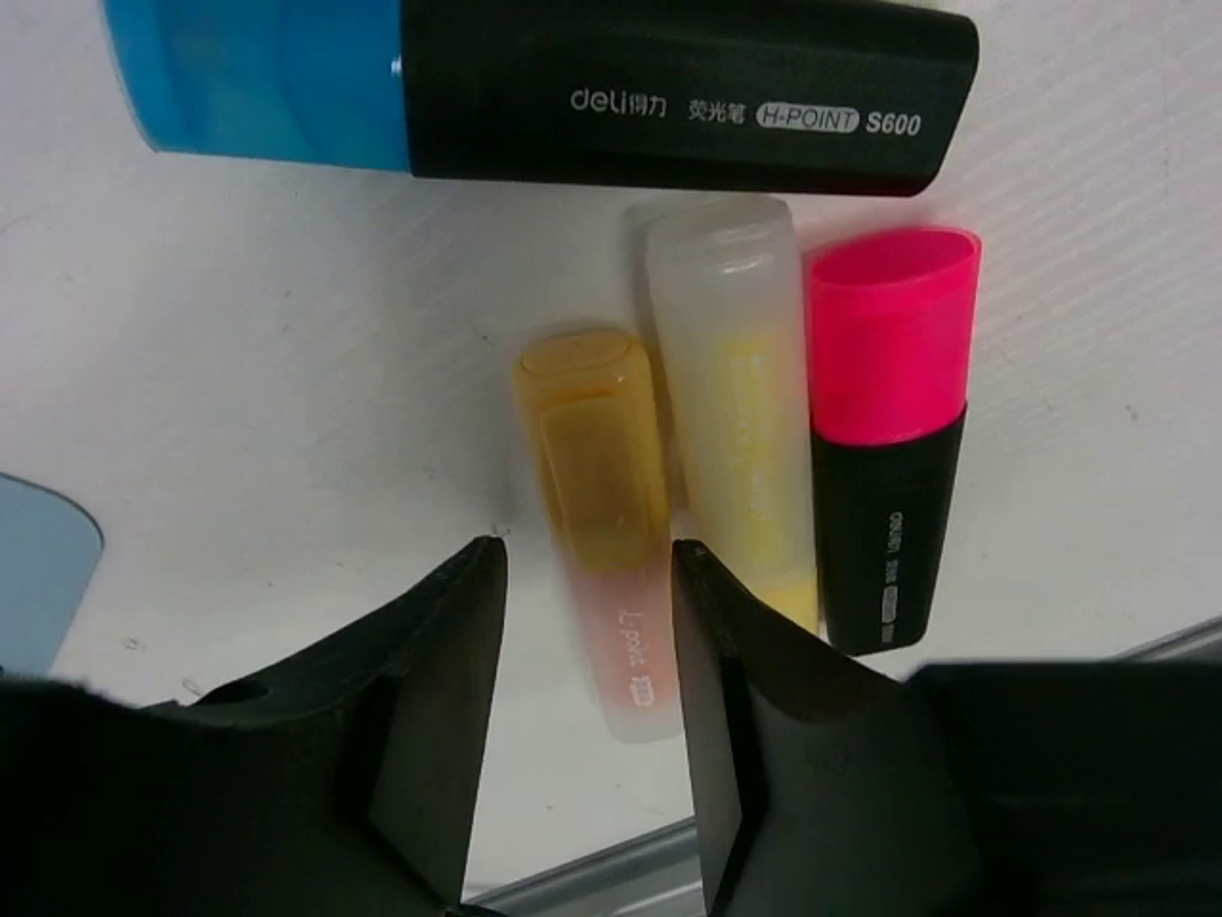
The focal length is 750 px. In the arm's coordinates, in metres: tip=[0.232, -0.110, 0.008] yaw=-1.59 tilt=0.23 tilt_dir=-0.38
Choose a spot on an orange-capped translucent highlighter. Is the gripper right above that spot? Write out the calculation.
Orange-capped translucent highlighter: pixel (596, 518)
Going straight down, the gripper lands at: (586, 550)
Error right in the picture: about 0.002 m
Error up in the picture: about 0.015 m
Picture right, in the arm's axes = (cos(yaw), sin(yaw)) = (cos(-1.59), sin(-1.59)) = (-0.019, -1.000)
Picture up, in the arm's axes = (-sin(yaw), cos(yaw)) = (1.000, -0.019)
Move = error right * picture right + error up * picture up = 0.002 * (-0.019, -1.000) + 0.015 * (1.000, -0.019) = (0.015, -0.002) m
New position = tip + move = (0.232, -0.110) + (0.015, -0.002) = (0.247, -0.112) m
Length of the move = sqrt(0.015^2 + (-0.002)^2) = 0.015 m
Lined up (within 0.02 m)? 0.015 < 0.02, so yes
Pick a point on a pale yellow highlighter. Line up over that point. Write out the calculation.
Pale yellow highlighter: pixel (736, 383)
Going straight down, the gripper lands at: (586, 550)
Error right in the picture: about 0.026 m
Error up in the picture: about 0.040 m
Picture right, in the arm's axes = (cos(yaw), sin(yaw)) = (cos(-1.59), sin(-1.59)) = (-0.019, -1.000)
Picture up, in the arm's axes = (-sin(yaw), cos(yaw)) = (1.000, -0.019)
Move = error right * picture right + error up * picture up = 0.026 * (-0.019, -1.000) + 0.040 * (1.000, -0.019) = (0.040, -0.027) m
New position = tip + move = (0.232, -0.110) + (0.040, -0.027) = (0.272, -0.137) m
Length of the move = sqrt(0.040^2 + (-0.027)^2) = 0.048 m
Already lined up (within 0.02 m)? 0.048 >= 0.02, so no
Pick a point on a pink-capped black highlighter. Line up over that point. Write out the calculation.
Pink-capped black highlighter: pixel (884, 440)
Going straight down, the gripper lands at: (586, 550)
Error right in the picture: about 0.052 m
Error up in the picture: about 0.029 m
Picture right, in the arm's axes = (cos(yaw), sin(yaw)) = (cos(-1.59), sin(-1.59)) = (-0.019, -1.000)
Picture up, in the arm's axes = (-sin(yaw), cos(yaw)) = (1.000, -0.019)
Move = error right * picture right + error up * picture up = 0.052 * (-0.019, -1.000) + 0.029 * (1.000, -0.019) = (0.028, -0.053) m
New position = tip + move = (0.232, -0.110) + (0.028, -0.053) = (0.260, -0.163) m
Length of the move = sqrt(0.028^2 + (-0.053)^2) = 0.060 m
Already lined up (within 0.02 m)? 0.060 >= 0.02, so no
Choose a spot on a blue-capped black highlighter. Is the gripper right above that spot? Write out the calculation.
Blue-capped black highlighter: pixel (573, 88)
Going straight down, the gripper lands at: (586, 550)
Error right in the picture: about 0.001 m
Error up in the picture: about 0.086 m
Picture right, in the arm's axes = (cos(yaw), sin(yaw)) = (cos(-1.59), sin(-1.59)) = (-0.019, -1.000)
Picture up, in the arm's axes = (-sin(yaw), cos(yaw)) = (1.000, -0.019)
Move = error right * picture right + error up * picture up = 0.001 * (-0.019, -1.000) + 0.086 * (1.000, -0.019) = (0.086, -0.003) m
New position = tip + move = (0.232, -0.110) + (0.086, -0.003) = (0.318, -0.113) m
Length of the move = sqrt(0.086^2 + (-0.003)^2) = 0.086 m
Lined up (within 0.02 m)? 0.086 >= 0.02, so no
